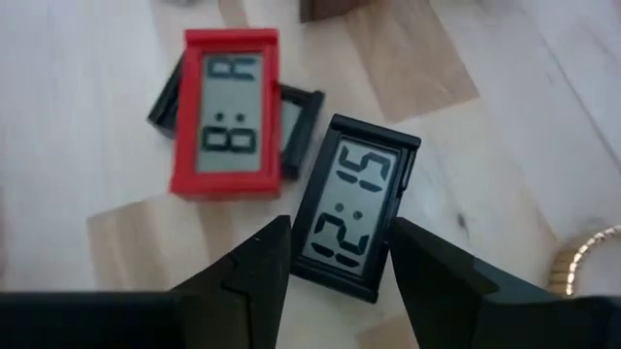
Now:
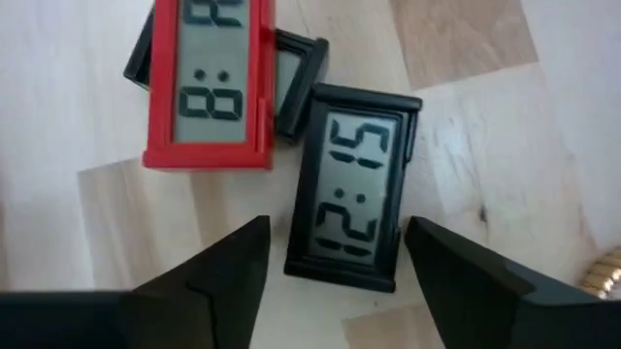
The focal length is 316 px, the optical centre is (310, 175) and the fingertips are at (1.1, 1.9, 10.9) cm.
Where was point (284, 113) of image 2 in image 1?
[290, 150]
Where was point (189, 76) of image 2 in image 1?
[211, 118]
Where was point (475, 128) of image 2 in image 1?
[442, 150]
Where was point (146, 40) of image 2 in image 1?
[168, 92]
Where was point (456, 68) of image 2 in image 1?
[419, 105]
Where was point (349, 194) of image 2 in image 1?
[348, 209]
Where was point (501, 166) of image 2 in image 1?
[467, 179]
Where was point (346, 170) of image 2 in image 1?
[349, 189]
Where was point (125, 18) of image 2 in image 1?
[143, 80]
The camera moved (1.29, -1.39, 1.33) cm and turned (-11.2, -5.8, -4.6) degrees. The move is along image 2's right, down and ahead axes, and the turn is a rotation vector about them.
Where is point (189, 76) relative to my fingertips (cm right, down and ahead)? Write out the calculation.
In image 1: (211, 118)
Lens distortion: small
Without the rotation = (211, 118) rotated by (11.2, 5.8, 4.6) degrees = (248, 47)
Parallax in x = 248 - 189 = 59 px
Pixels from centre = 248 - 310 = -62 px
Depth = (focal length × move right - pixels from centre × move ahead) / parallax = (316 × 1.29 - (-62) × 1.33) / 59 = (407.64 - (-82.46)) / 59 = 490.1 / 59 = 8.3 cm
Right of the camera = (x - centre x) × depth / focal length = (189 - 310) × 8.3 / 316 = -3.2 cm
Down from the camera = (y - centre y) × depth / focal length = (76 - 175) × 8.3 / 316 = -2.6 cm
Offset = (right, down, depth) - fingertips = (-3.2, -2.6, 8.3) - (1.1, 1.9, 10.9) = (-4.3, -4.5, -2.6) cm
Would closing now pinch that exact spot? no
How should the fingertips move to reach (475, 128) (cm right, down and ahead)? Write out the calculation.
In image 1: (442, 150)
Lens distortion: small
Without the rotation = (442, 150) rotated by (11.2, 5.8, 4.6) degrees = (491, 96)
Parallax in y = 96 - 128 = -32 px
Pixels from centre = 96 - 175 = -79 px
Depth = (focal length × move down - pixels from centre × move ahead) / parallax = (316 × (-1.39) - (-79) × 1.33) / (-32) = (-439.24 - (-105.07)) / (-32) = -334.17 / (-32) = 10.4 cm
Right of the camera = (x - centre x) × depth / focal length = (475 - 310) × 10.4 / 316 = 5.4 cm
Down from the camera = (y - centre y) × depth / focal length = (128 - 175) × 10.4 / 316 = -1.5 cm
Offset = (right, down, depth) - fingertips = (5.4, -1.5, 10.4) - (1.1, 1.9, 10.9) = (4.3, -3.4, -0.5) cm
Would closing now pinch that exact spot? no
